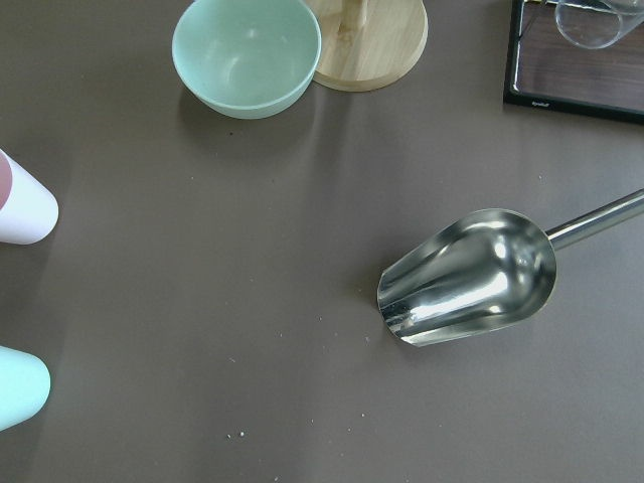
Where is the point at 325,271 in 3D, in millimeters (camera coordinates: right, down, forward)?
(2, 29, 425)

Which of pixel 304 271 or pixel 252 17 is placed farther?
pixel 252 17

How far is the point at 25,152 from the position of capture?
1.499 feet

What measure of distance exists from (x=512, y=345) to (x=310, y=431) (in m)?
0.190

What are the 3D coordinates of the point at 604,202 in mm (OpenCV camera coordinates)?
(266, -35, 439)

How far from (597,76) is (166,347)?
49.1 cm

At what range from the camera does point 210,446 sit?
0.389 m

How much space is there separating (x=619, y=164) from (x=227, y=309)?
15.61 inches

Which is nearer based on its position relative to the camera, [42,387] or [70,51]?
[42,387]

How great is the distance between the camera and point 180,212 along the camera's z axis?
1.443 feet

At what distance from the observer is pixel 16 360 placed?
360 mm

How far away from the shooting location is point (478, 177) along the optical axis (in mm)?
446

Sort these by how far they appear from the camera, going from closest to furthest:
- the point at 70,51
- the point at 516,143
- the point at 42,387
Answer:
1. the point at 42,387
2. the point at 516,143
3. the point at 70,51

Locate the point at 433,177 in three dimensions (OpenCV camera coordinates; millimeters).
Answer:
(105, -60, 446)

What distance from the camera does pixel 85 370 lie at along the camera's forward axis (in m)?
0.405

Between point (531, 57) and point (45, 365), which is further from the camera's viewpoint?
point (531, 57)

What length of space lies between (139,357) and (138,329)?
0.024 m

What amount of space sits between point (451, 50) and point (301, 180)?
0.210 metres

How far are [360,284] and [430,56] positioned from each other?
0.248 m

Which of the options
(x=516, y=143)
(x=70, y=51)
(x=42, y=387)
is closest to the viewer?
(x=42, y=387)

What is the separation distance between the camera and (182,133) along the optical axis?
18.13 inches

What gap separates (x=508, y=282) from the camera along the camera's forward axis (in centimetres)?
39.4

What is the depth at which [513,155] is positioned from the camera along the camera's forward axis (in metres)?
0.452
